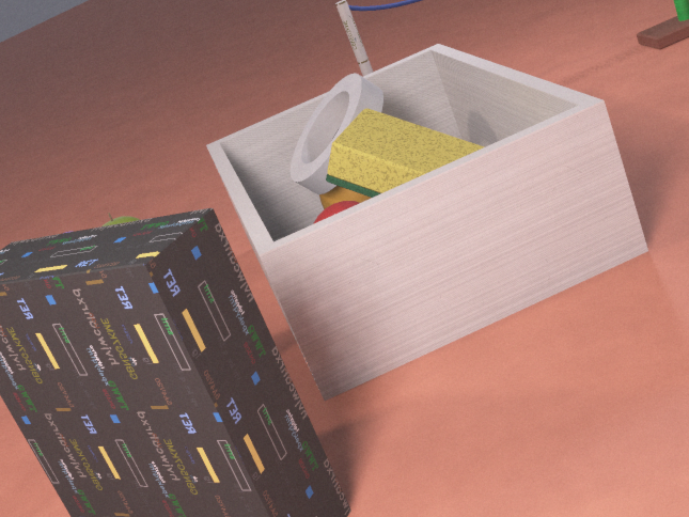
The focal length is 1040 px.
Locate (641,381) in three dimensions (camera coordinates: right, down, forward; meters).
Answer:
(0.176, 0.073, 0.619)

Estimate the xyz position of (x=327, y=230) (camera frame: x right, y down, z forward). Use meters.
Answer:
(-0.012, -0.019, 0.704)

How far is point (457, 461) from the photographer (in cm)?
61.5

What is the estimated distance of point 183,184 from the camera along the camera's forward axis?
4.741 ft

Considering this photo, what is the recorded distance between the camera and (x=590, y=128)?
72.4 centimetres

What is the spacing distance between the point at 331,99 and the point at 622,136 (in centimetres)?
27.7

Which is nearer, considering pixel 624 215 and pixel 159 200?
pixel 624 215

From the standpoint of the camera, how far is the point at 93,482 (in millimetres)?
615

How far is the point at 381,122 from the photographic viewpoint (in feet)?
2.80

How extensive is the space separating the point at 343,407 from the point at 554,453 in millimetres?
180

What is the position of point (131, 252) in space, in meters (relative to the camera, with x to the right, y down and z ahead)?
(-0.106, -0.003, 0.518)

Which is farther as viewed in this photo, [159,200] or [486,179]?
[159,200]

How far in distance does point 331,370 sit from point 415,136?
0.714ft

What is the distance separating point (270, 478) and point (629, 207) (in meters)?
0.35

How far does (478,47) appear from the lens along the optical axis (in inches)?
59.81

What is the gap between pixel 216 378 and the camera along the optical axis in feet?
1.73

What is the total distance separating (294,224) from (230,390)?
55.9 centimetres

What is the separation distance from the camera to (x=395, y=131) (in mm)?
844

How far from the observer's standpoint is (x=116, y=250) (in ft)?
1.74

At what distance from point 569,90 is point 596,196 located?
0.09m
